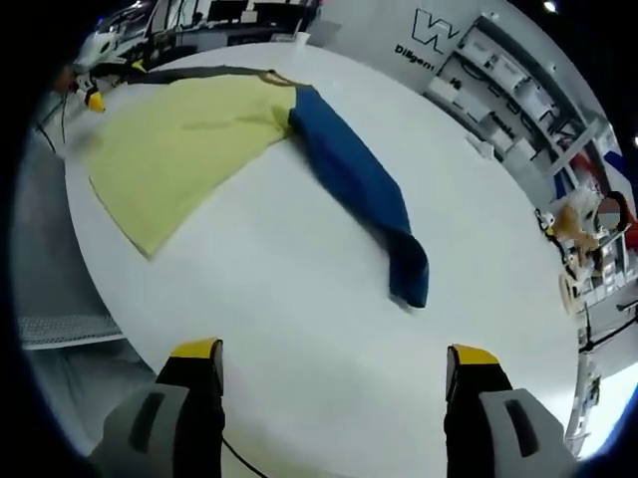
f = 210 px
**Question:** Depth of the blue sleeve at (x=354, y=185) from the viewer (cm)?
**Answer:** The depth of the blue sleeve at (x=354, y=185) is 22.6 cm.

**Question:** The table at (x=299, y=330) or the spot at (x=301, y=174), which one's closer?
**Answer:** The nearer to the camera, of the spot at (x=301, y=174) and the table at (x=299, y=330), is the table at (x=299, y=330).

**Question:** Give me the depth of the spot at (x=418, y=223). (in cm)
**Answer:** From the lens, the spot at (x=418, y=223) is about 24.9 cm away.

